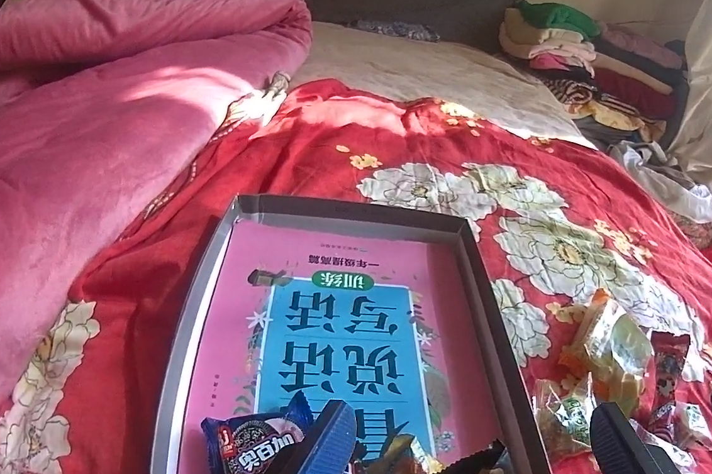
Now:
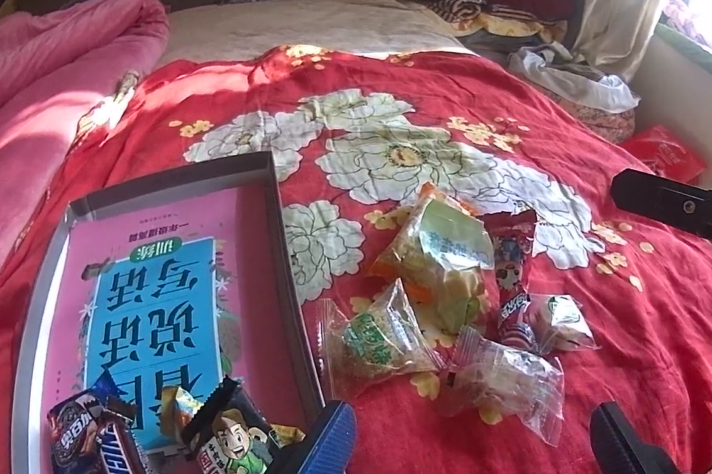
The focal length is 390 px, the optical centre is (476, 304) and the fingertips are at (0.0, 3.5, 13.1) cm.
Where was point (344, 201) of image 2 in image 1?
[527, 286]
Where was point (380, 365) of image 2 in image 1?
[582, 443]
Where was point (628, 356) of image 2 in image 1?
out of view
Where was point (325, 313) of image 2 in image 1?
[537, 391]
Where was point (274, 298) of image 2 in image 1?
[479, 366]
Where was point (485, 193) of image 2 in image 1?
[638, 306]
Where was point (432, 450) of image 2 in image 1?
out of view
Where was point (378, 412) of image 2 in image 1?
out of view
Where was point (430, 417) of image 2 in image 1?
out of view
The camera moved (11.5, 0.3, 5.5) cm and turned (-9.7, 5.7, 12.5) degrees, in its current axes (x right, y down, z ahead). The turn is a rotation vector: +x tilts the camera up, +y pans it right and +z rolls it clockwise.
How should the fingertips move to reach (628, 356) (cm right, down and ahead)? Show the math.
In image 1: out of view, so can't triangulate
Estimated depth ≈ 26.9 cm
Right of the camera ≈ 11.2 cm
Down from the camera ≈ 3.8 cm
From the fingertips = (right, down, depth) - fingertips = (11.2, 3.8, 26.9) - (0.0, 3.5, 13.1) = (11.2, 0.3, 13.8) cm
Between the fingers? no
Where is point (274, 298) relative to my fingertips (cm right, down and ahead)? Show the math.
In image 1: (479, 366)
Lens distortion: too large to triangulate
Estimated depth ≈ 24.0 cm
Right of the camera ≈ -13.8 cm
Down from the camera ≈ -0.4 cm
From the fingertips = (right, down, depth) - fingertips = (-13.8, -0.4, 24.0) - (0.0, 3.5, 13.1) = (-13.8, -3.9, 10.9) cm
Between the fingers? no
